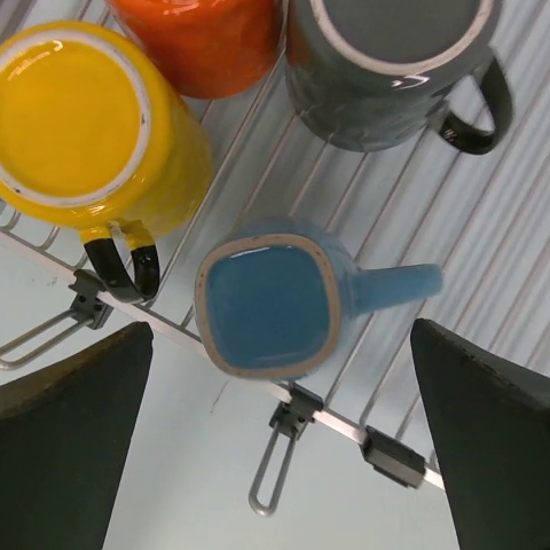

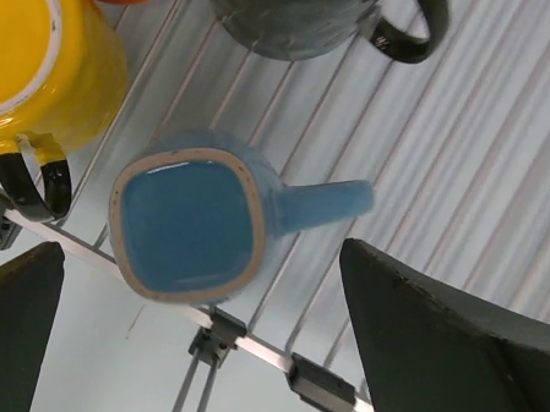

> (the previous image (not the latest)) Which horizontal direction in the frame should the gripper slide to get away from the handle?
Left.
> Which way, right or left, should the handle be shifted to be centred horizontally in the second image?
Left.
